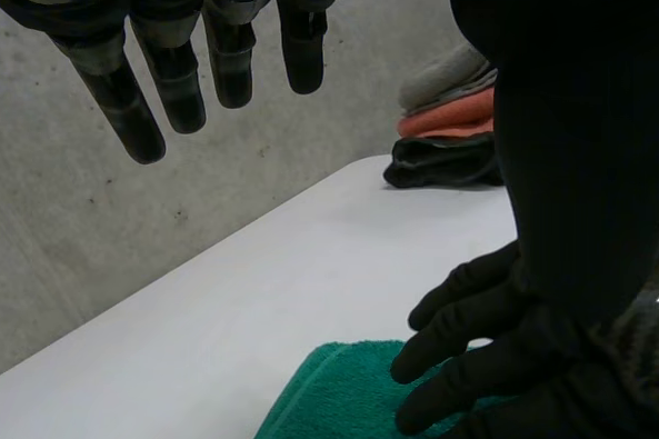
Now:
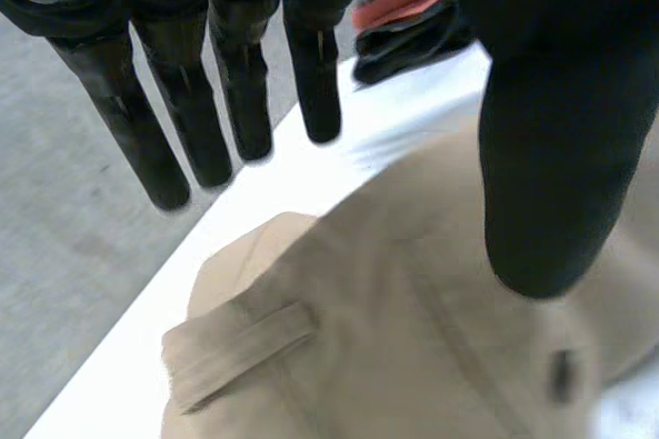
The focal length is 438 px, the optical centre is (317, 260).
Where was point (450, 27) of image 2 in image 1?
[491, 162]
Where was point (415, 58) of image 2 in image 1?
[449, 178]
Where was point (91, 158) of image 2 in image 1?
[101, 167]
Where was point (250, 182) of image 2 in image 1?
[250, 241]
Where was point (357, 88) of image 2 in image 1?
[386, 186]
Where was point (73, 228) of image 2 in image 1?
[54, 229]
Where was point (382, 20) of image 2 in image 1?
[426, 134]
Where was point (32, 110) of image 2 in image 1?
[61, 104]
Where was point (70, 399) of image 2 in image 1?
out of view
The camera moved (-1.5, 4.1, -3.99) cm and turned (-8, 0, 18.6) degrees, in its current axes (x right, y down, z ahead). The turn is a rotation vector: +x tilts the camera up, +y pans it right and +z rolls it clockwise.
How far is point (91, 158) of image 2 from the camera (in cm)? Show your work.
In image 1: (101, 167)
Lens distortion: small
Corrected for the turn = (101, 167) rotated by (8, 0, -18.6) degrees = (66, 179)
Disparity in x = 66 - 91 = -25 px
Pixels from centre = 66 - 317 = -251 px
Depth = (focal length * move right - pixels from centre * move ahead) / disparity = (438 * (-1.5) - (-251) * (-3.99)) / (-25) = (-657 - 1001.49) / (-25) = -1658.49 / (-25) = 66.3 cm
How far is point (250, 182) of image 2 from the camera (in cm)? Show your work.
In image 1: (250, 241)
Lens distortion: small
Corrected for the turn = (250, 241) rotated by (8, 0, -18.6) degrees = (237, 203)
Disparity in y = 203 - 182 = 21 px
Pixels from centre = 203 - 260 = -57 px
Depth = (focal length * move down - pixels from centre * move ahead) / disparity = (438 * 4.1 - (-57) * (-3.99)) / 21 = (1795.8 - 227.43) / 21 = 1568.37 / 21 = 74.7 cm
